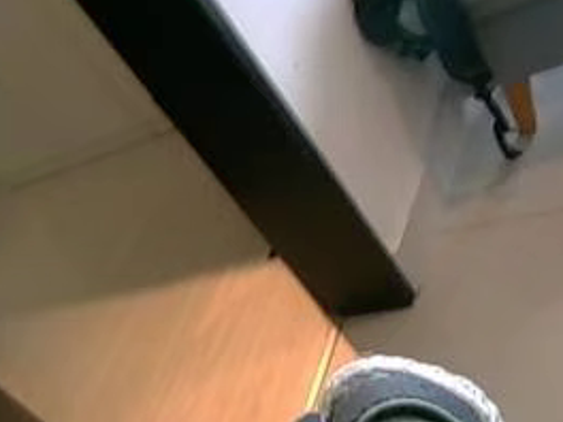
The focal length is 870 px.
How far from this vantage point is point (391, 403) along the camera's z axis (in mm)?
89

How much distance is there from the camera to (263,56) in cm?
115.4

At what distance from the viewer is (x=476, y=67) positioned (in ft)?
4.191

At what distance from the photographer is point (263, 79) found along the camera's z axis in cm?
113.5

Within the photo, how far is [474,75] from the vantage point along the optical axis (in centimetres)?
127.7

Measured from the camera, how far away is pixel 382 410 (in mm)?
86

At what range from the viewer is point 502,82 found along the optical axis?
132.6 cm

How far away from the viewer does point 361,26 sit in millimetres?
1337

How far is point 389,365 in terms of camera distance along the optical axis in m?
0.102
